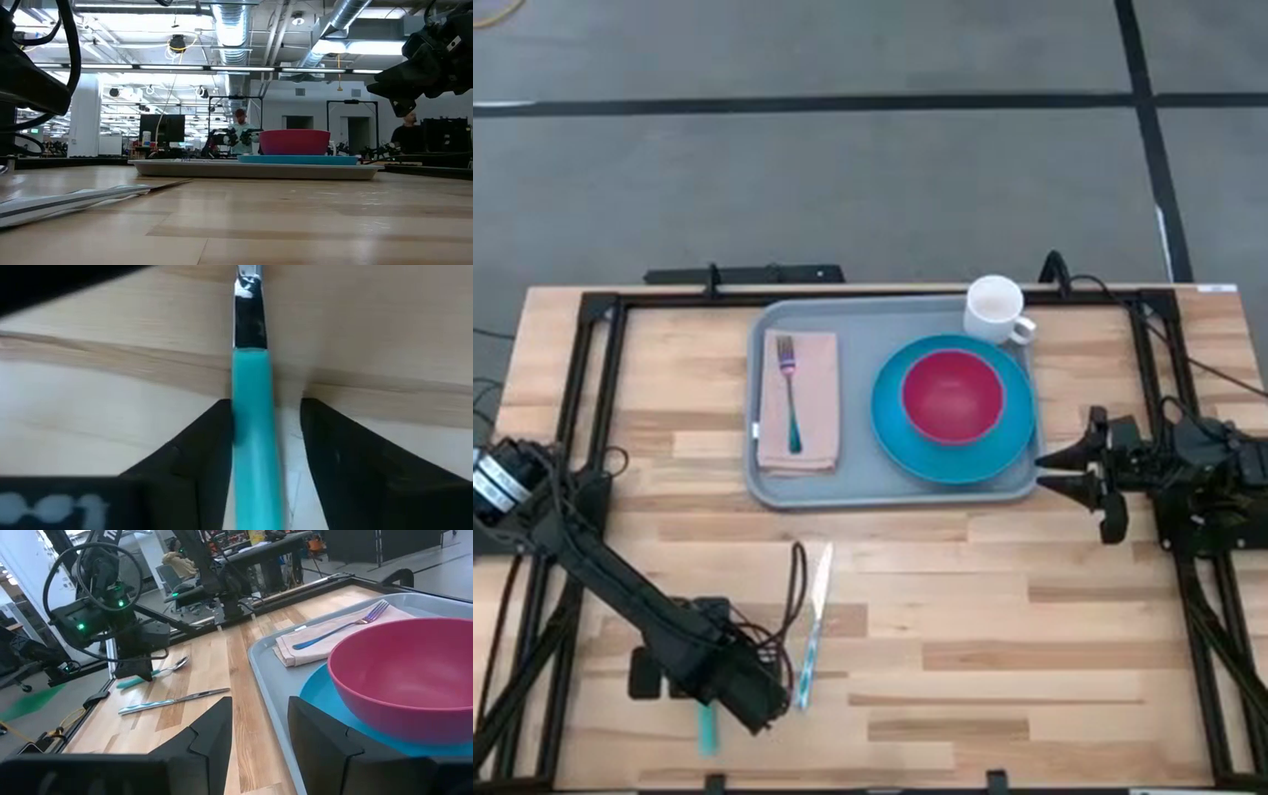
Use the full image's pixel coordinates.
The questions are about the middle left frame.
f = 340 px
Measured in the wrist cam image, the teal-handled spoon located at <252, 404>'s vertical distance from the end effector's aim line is 0.3cm up.
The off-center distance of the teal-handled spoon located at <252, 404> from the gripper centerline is 0.7cm to the left.
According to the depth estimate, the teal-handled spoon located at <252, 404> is 10.9cm from the camera.
